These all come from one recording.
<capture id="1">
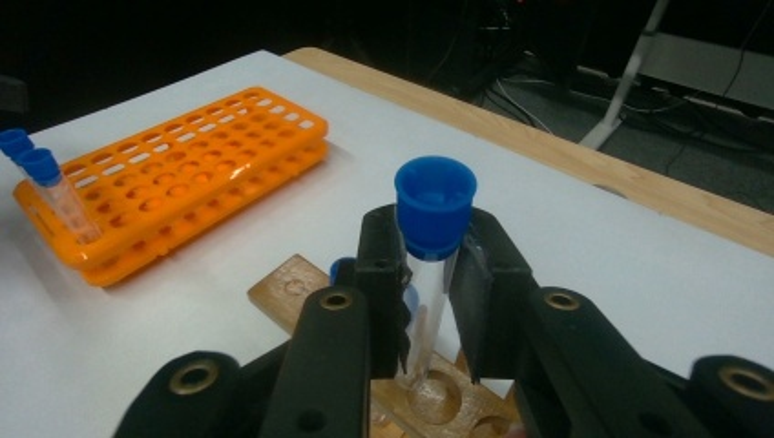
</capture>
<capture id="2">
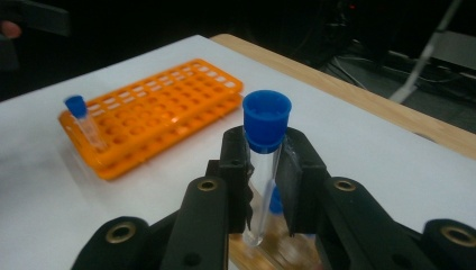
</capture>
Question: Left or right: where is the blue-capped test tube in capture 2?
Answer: left

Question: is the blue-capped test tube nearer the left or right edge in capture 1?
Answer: left

